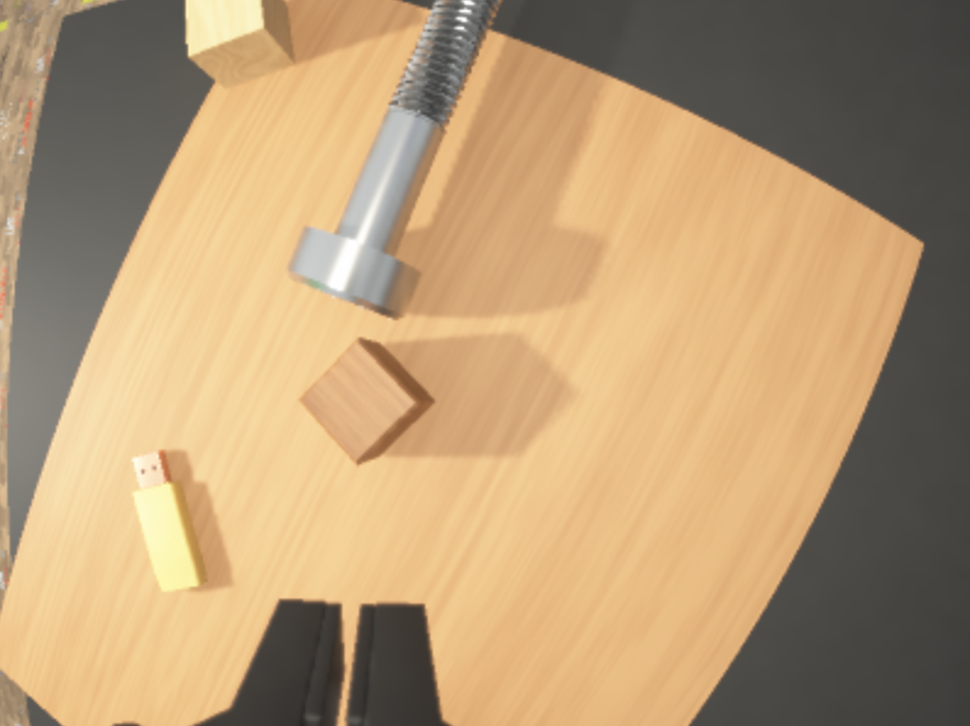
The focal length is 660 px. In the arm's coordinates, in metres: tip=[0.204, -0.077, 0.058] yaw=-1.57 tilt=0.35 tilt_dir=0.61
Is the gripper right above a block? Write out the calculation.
Block: pixel (365, 399)
Spot straight below the gripper: (448, 523)
Gap right in the picture ~ -0.020 m
Gap up in the picture ~ 0.039 m
Picture right, in the arm's axes = (cos(yaw), sin(yaw)) = (cos(-1.57), sin(-1.57)) = (0.001, -1.000)
Picture up, in the arm's axes = (-sin(yaw), cos(yaw)) = (1.000, 0.001)
Move = gap right * picture right + gap up * picture up = -0.020 * (0.001, -1.000) + 0.039 * (1.000, 0.001) = (0.039, 0.020) m
New position = tip + move = (0.204, -0.077) + (0.039, 0.020) = (0.243, -0.057) m
Length of the move = sqrt(0.039**2 + 0.020**2) = 0.044 m
Lined up (within 0.02 m)? 0.044 >= 0.02, so no
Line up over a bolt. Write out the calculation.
Bolt: pixel (404, 150)
Spot straight below the gripper: (448, 523)
Gap right in the picture ~ -0.010 m
Gap up in the picture ~ 0.110 m
Picture right, in the arm's axes = (cos(yaw), sin(yaw)) = (cos(-1.57), sin(-1.57)) = (0.001, -1.000)
Picture up, in the arm's axes = (-sin(yaw), cos(yaw)) = (1.000, 0.001)
Move = gap right * picture right + gap up * picture up = -0.010 * (0.001, -1.000) + 0.110 * (1.000, 0.001) = (0.110, 0.010) m
New position = tip + move = (0.204, -0.077) + (0.110, 0.010) = (0.314, -0.067) m
Length of the move = sqrt(0.110**2 + 0.010**2) = 0.110 m
Lined up before the move (within 0.02 m)? 0.110 >= 0.02, so no
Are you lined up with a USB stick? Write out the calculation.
USB stick: pixel (167, 524)
Spot straight below the gripper: (448, 523)
Gap right in the picture ~ -0.098 m
Gap up in the picture ~ -0.008 m
Picture right, in the arm's axes = (cos(yaw), sin(yaw)) = (cos(-1.57), sin(-1.57)) = (0.001, -1.000)
Picture up, in the arm's axes = (-sin(yaw), cos(yaw)) = (1.000, 0.001)
Move = gap right * picture right + gap up * picture up = -0.098 * (0.001, -1.000) + (-0.008) * (1.000, 0.001) = (-0.008, 0.098) m
New position = tip + move = (0.204, -0.077) + (-0.008, 0.098) = (0.196, 0.021) m
Length of the move = sqrt((-0.008)**2 + 0.098**2) = 0.098 m
Lined up (within 0.02 m)? 0.098 >= 0.02, so no
